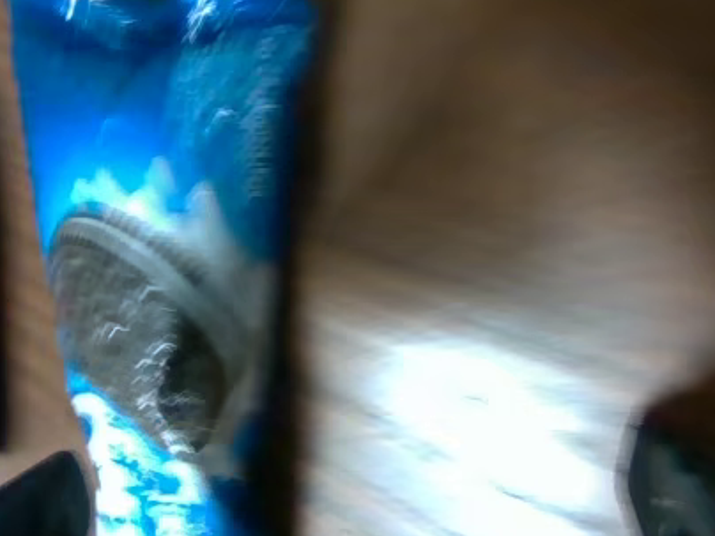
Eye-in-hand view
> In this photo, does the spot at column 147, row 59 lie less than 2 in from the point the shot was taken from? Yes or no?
No
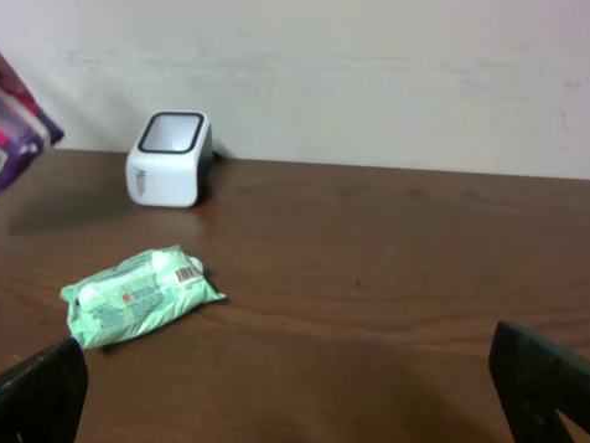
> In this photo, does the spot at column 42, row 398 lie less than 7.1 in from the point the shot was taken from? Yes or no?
Yes
